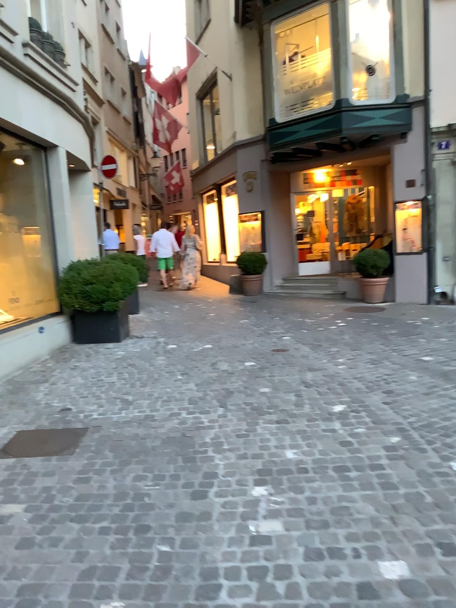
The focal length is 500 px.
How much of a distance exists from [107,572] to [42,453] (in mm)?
1420

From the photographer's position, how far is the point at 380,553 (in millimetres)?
2062

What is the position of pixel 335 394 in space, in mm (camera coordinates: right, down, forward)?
(907, 815, 4242)

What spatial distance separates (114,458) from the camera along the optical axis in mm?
3121

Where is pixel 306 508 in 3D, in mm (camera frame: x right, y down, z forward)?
(385, 1024, 2449)

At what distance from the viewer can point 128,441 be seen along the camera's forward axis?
133 inches

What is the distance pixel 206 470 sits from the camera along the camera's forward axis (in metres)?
2.92

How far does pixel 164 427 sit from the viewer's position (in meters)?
3.60

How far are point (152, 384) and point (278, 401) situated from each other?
1.25 meters

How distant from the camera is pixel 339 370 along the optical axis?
197 inches

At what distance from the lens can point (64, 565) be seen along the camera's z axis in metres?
2.05

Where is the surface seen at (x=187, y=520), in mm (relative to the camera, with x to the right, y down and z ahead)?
(-187, 1058, 2396)

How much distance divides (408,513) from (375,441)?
0.85 m

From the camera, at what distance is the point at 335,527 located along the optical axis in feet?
7.45

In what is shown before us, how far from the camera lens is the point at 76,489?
8.95 feet

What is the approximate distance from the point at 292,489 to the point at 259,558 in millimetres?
622
